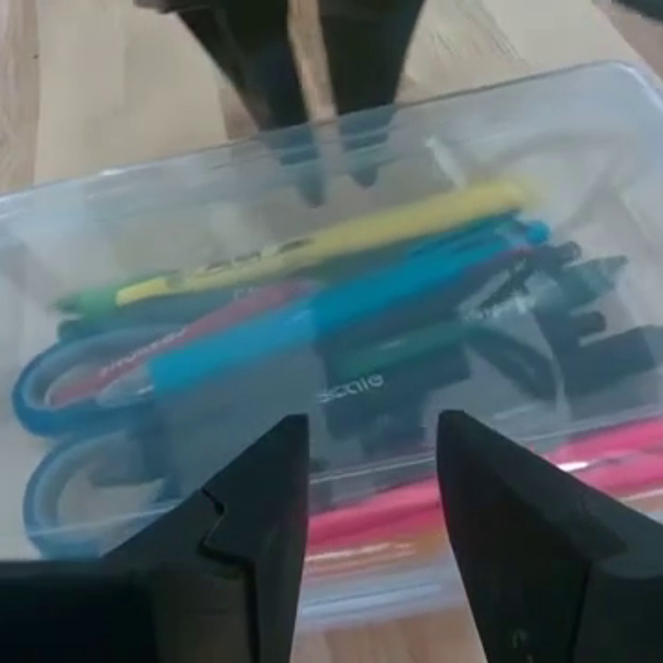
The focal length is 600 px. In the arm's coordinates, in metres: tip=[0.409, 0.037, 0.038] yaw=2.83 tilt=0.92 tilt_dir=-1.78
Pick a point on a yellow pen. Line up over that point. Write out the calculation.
Yellow pen: at (317, 249)
Going straight down, the gripper lands at: (388, 512)
Gap right in the image ~ -0.018 m
Gap up in the image ~ 0.086 m
Image right, in the arm's axes = (cos(yaw), sin(yaw)) = (cos(2.83), sin(2.83)) = (-0.952, 0.307)
Image up, in the arm's axes = (-sin(yaw), cos(yaw)) = (-0.307, -0.952)
Move = gap right * image right + gap up * image up = -0.018 * (-0.952, 0.307) + 0.086 * (-0.307, -0.952) = (-0.009, -0.087) m
Target = tip + move = (0.409, 0.037) + (-0.009, -0.087) = (0.400, -0.050) m
Length of the move = sqrt((-0.009)**2 + (-0.087)**2) = 0.087 m
Lined up to begin with (within 0.02 m)? 0.087 >= 0.02, so no
